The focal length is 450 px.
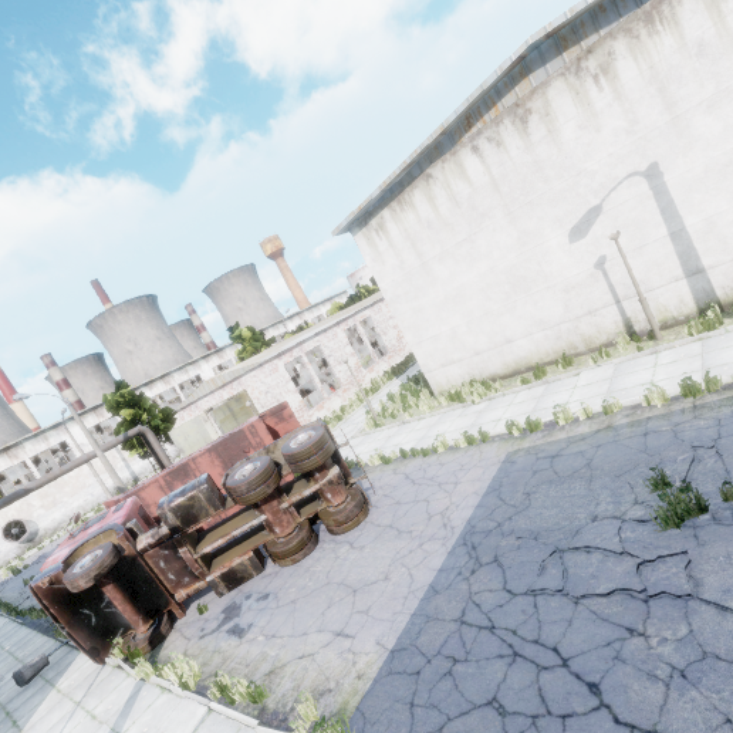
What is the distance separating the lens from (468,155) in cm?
1524

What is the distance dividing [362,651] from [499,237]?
13081 millimetres

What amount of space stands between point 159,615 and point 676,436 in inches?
495

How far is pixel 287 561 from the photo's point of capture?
11263 mm

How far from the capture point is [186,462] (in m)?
16.0

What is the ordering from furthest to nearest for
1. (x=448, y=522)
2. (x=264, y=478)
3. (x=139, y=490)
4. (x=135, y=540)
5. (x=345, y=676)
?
(x=139, y=490)
(x=135, y=540)
(x=264, y=478)
(x=448, y=522)
(x=345, y=676)

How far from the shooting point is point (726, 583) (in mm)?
5396

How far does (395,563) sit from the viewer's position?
913 cm

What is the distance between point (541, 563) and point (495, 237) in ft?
37.4

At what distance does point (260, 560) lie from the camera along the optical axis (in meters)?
12.0

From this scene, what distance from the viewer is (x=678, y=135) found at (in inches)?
491

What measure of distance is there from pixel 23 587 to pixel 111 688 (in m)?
22.8

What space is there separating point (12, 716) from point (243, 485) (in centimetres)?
878

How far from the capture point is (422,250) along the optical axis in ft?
56.6

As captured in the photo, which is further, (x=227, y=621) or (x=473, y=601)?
(x=227, y=621)

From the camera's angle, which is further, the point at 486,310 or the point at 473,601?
the point at 486,310

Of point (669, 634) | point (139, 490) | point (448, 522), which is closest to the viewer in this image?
point (669, 634)

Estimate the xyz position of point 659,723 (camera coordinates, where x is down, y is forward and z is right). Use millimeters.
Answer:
(3426, 4347, 2793)

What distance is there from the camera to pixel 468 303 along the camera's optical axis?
1709cm

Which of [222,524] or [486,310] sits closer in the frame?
[222,524]

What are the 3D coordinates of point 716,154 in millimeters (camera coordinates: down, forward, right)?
(-5275, 12218, 8718)

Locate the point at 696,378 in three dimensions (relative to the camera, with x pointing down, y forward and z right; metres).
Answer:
(0.30, 10.44, 7.22)

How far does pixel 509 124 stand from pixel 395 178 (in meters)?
3.91
